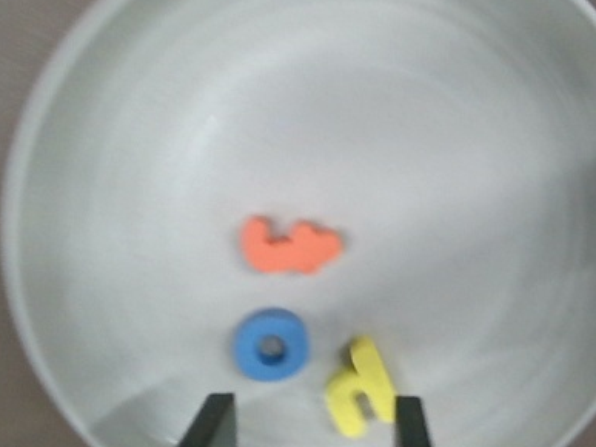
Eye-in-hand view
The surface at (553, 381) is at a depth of 20 cm.
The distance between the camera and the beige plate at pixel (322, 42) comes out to 18 cm.
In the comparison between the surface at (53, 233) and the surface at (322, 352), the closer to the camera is the surface at (53, 233).
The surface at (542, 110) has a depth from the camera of 18 cm.
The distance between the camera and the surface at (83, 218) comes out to 18 cm.
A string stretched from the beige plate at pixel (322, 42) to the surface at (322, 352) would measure 10 cm.
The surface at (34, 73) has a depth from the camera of 19 cm.
